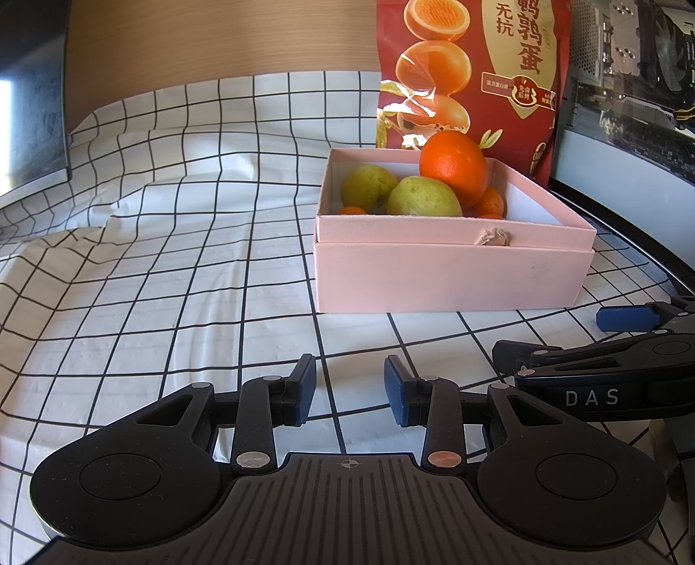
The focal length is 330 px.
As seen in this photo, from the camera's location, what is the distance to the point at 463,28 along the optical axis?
268 millimetres

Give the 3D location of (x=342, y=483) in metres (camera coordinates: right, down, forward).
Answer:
(-0.001, 0.037, 0.054)

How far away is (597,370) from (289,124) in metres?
0.43

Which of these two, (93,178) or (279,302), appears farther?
(93,178)

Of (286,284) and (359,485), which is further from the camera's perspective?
(286,284)

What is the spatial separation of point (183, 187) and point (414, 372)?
0.32 metres

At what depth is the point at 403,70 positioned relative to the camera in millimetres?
316

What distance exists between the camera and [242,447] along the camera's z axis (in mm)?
64

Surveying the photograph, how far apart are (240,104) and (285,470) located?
17.25 inches

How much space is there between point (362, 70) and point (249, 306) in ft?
1.17

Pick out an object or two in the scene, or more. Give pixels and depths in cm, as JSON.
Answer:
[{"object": "pink box", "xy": [448, 278], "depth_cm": 19.7}, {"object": "counter", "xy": [174, 283], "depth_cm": 24.1}]

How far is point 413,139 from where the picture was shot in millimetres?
358

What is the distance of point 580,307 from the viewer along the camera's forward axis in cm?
21.7

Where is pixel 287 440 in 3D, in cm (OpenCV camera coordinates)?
(-2.8, 7.1, 13.8)

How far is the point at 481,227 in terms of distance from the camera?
0.18 meters

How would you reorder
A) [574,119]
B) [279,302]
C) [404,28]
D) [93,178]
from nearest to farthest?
[279,302], [404,28], [93,178], [574,119]

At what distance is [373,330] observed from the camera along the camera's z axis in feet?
0.66

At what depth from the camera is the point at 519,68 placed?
28.6 cm
